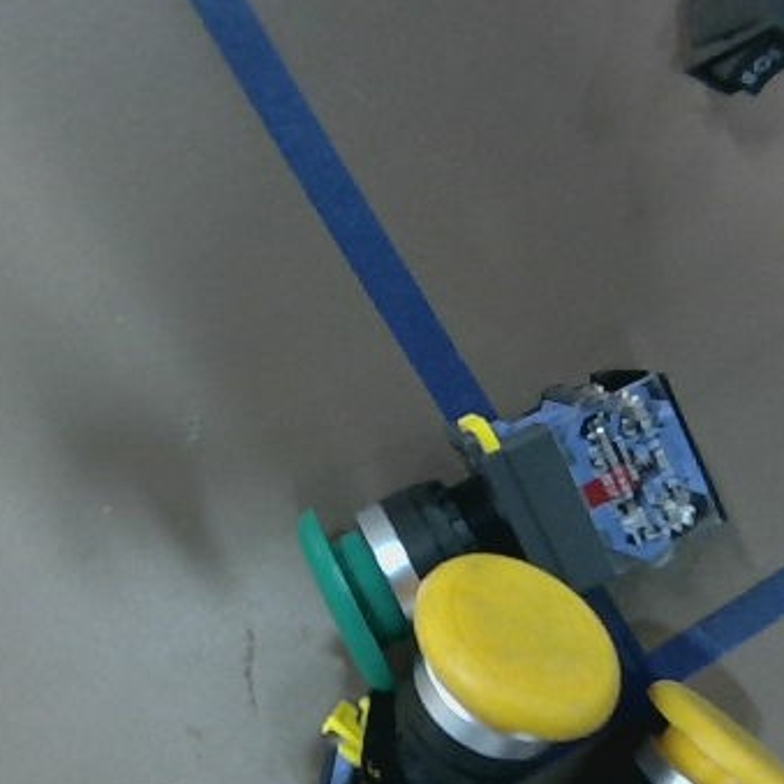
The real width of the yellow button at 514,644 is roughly 0.04 m.
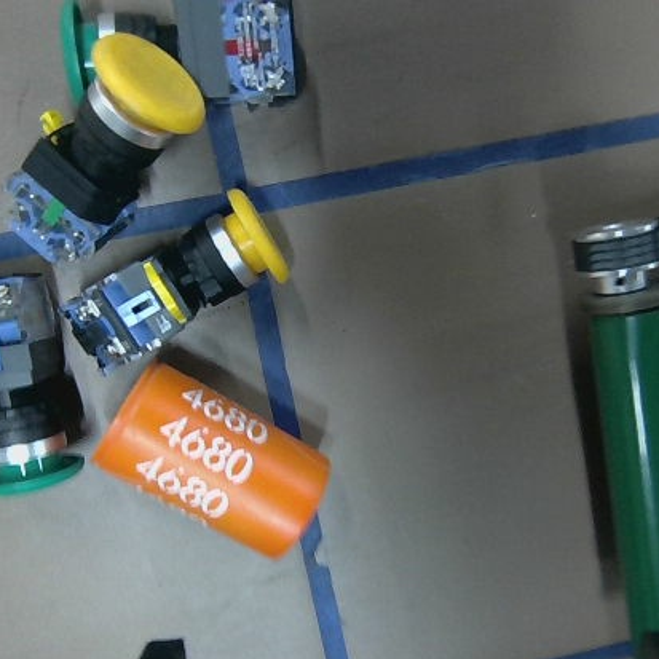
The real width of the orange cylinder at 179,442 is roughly 0.04 m.
